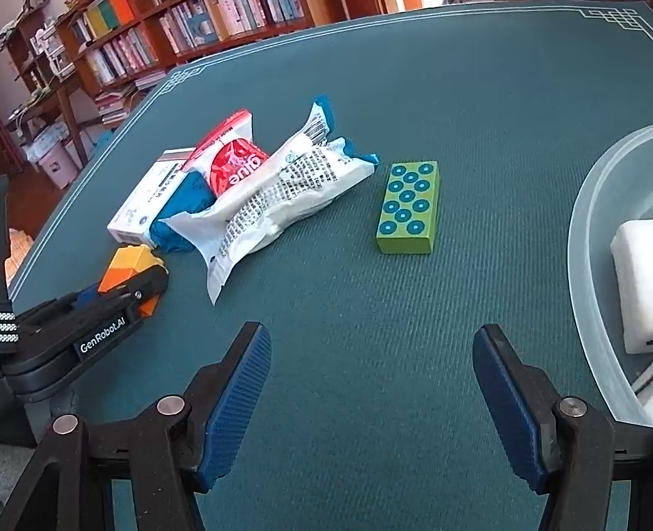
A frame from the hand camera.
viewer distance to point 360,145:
11.0 inches.
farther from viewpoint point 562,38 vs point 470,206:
Point 562,38.
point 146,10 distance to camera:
49.9 inches.
